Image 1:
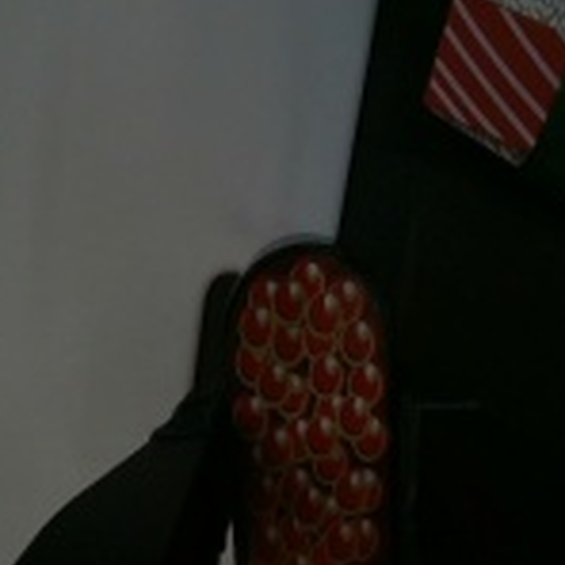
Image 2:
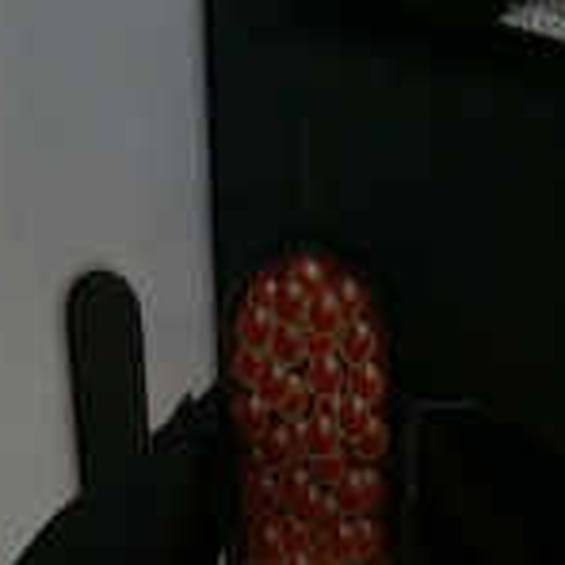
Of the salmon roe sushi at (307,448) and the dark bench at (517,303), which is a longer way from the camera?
The dark bench.

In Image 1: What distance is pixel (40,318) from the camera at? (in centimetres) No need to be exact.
26 centimeters.

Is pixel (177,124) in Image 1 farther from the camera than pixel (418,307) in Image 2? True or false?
True.

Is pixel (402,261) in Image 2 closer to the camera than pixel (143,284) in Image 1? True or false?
True.

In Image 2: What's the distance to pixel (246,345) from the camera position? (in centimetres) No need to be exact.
12 centimeters.

